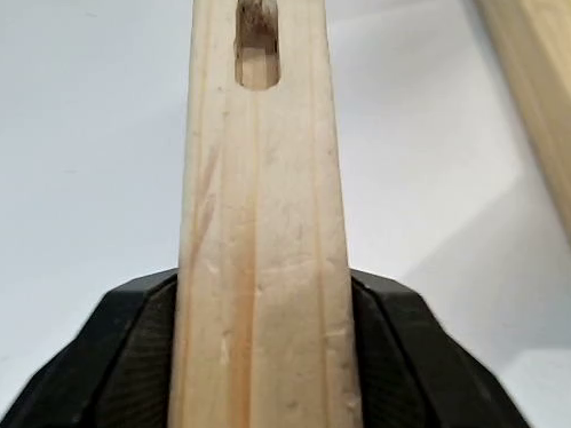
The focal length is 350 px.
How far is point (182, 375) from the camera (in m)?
0.074
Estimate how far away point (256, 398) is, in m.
0.072
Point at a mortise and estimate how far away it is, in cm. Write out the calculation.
Pixel: (256, 14)
Edges: (234, 42), (277, 41)
Span in pixels = sqrt((277 - 234)^2 + (42 - 41)^2) = 43 px
Real span: about 1.3 cm
Distance from the camera = focal length * real span / span in pixels = 350 * 1.3 / 43 = 10.6 cm
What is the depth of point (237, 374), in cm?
7.4
